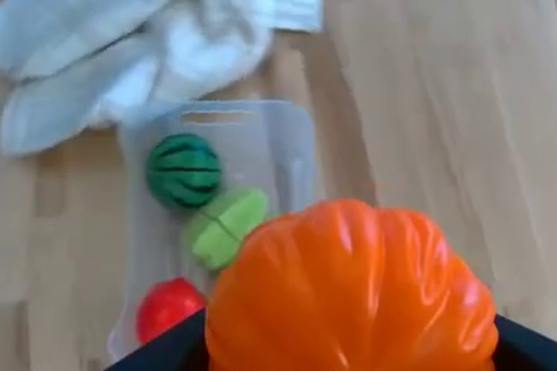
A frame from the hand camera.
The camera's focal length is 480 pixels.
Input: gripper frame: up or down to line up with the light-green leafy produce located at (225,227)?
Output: For pointing at the light-green leafy produce located at (225,227), the required vertical shift in the end effector's frame is down.
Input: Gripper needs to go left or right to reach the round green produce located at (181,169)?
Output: I'd say left.
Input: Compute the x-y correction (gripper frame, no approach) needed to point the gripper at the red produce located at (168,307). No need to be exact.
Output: The in-plane displacement from the gripper axis to the red produce located at (168,307) amounts to 10 cm to the left and 11 cm down.
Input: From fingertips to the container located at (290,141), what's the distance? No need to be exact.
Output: About 35 cm straight-line.
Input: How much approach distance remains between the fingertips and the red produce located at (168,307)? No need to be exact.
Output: About 21 cm, forward only.
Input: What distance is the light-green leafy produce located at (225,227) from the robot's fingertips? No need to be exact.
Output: 27 cm away.
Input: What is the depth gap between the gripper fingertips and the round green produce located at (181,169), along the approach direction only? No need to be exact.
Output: The round green produce located at (181,169) is 27 cm ahead.
